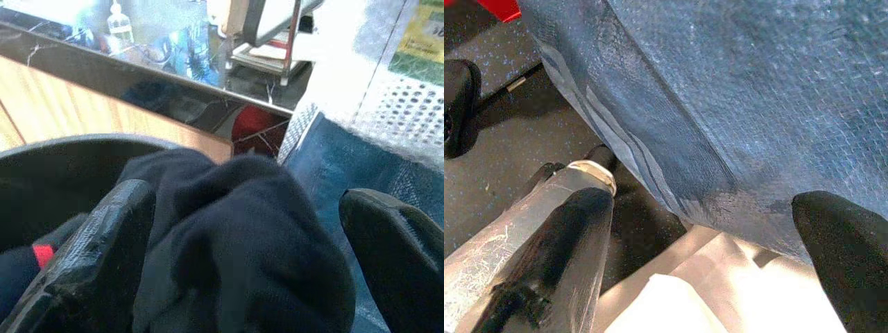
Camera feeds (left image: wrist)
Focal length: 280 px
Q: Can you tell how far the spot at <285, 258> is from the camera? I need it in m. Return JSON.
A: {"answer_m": 0.090}
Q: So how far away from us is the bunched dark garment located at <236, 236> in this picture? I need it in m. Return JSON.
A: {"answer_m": 0.094}
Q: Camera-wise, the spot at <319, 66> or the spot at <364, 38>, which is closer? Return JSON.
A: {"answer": "spot at <364, 38>"}
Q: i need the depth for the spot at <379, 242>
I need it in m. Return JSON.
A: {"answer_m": 0.080}
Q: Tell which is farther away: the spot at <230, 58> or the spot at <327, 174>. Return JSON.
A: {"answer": "spot at <230, 58>"}
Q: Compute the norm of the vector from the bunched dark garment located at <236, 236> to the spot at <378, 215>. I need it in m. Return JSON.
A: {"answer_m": 0.043}
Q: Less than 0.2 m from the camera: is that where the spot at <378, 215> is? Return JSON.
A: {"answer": true}
